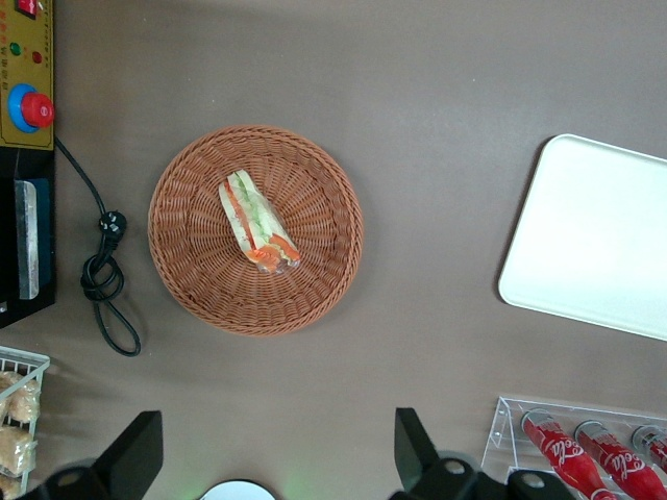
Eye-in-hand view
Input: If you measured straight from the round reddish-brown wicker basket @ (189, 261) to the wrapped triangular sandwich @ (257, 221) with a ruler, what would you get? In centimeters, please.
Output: 15.5 centimetres
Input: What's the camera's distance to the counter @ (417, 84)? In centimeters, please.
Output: 57.7 centimetres
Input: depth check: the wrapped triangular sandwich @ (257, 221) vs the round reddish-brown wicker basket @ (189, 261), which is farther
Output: The round reddish-brown wicker basket
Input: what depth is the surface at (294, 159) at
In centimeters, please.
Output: 56.9 centimetres
